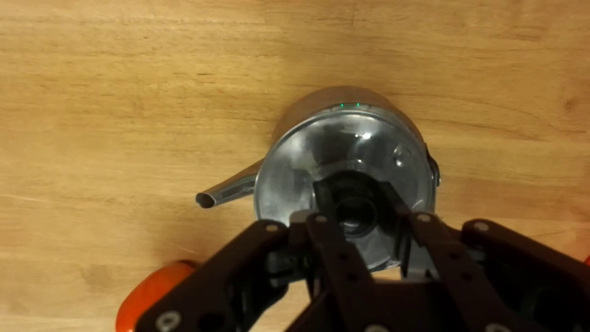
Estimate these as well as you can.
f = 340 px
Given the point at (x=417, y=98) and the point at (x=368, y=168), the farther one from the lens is the point at (x=417, y=98).
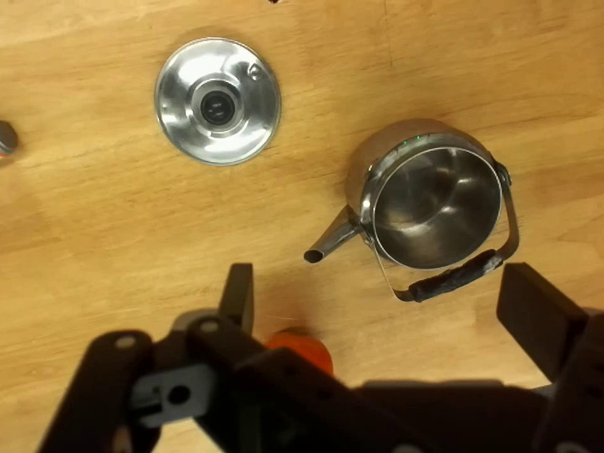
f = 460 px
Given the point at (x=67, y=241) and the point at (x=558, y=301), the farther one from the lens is the point at (x=67, y=241).
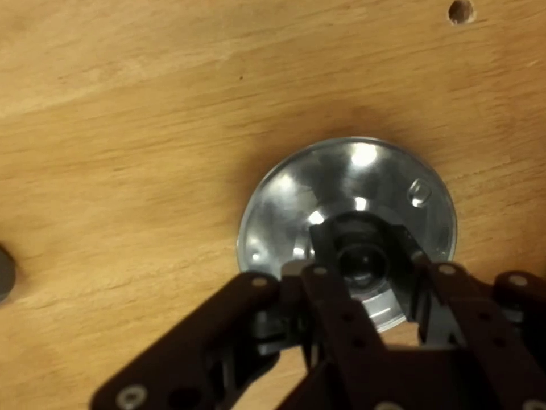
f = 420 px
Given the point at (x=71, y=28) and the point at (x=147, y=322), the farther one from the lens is the point at (x=147, y=322).
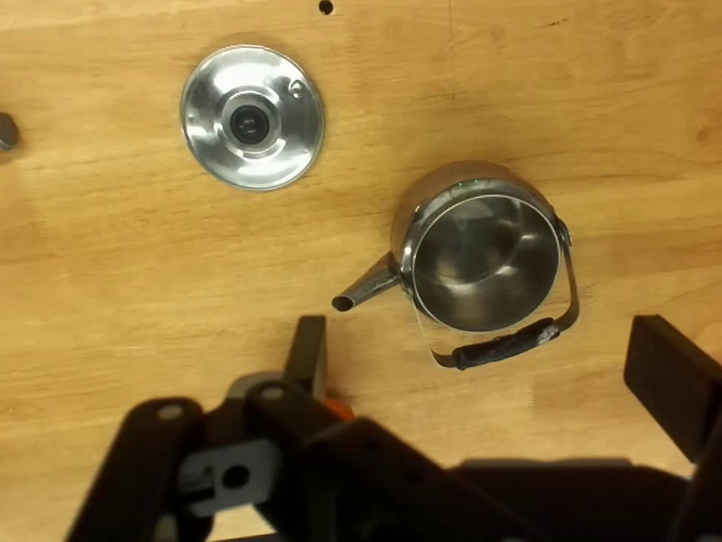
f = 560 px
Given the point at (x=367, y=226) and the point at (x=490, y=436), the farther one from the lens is the point at (x=490, y=436).
